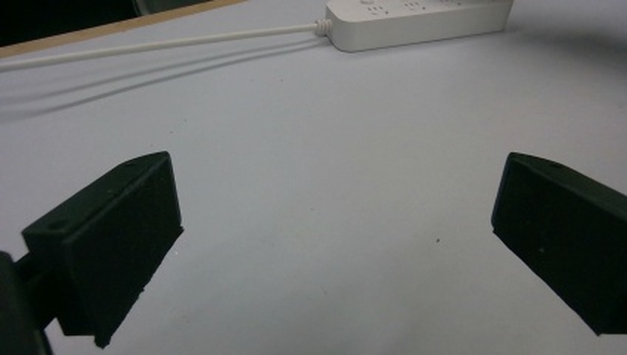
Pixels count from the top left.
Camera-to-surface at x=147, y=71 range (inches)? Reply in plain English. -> Approximately 12 inches.
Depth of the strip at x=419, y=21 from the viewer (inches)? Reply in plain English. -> Approximately 13 inches.
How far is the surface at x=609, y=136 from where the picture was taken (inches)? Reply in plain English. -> The surface at x=609, y=136 sits about 9 inches away.
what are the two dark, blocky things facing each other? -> the gripper's fingers
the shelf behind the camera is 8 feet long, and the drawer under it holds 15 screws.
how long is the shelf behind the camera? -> the shelf is 8 feet long.
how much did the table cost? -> can't tell from the photo
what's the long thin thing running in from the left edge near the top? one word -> cable
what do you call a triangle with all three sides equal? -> an equilateral triangle
